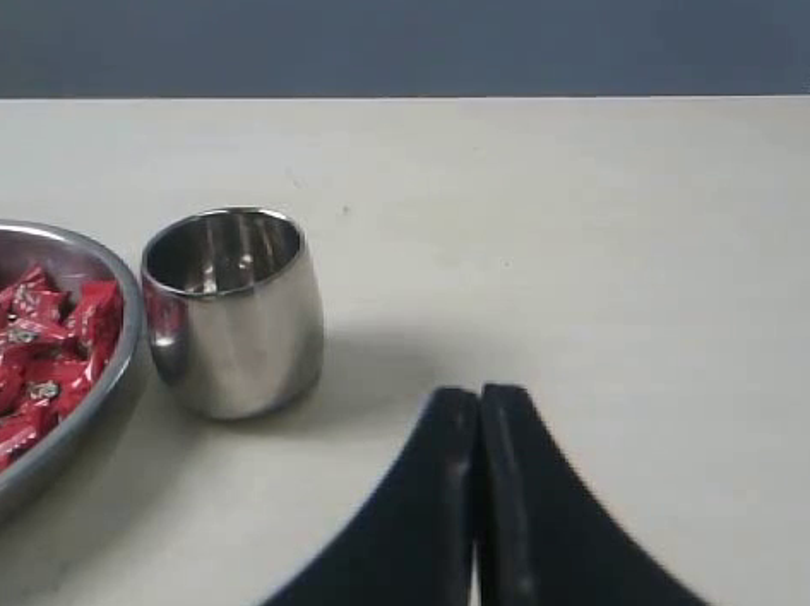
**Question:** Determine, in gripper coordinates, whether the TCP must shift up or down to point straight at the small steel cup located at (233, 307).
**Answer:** down

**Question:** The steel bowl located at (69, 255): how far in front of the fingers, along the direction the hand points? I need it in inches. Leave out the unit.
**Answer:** 11.8

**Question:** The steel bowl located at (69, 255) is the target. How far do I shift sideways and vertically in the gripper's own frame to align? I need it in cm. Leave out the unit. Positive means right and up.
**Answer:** -20.6, -9.6

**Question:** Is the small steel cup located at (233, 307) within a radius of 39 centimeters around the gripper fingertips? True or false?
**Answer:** True

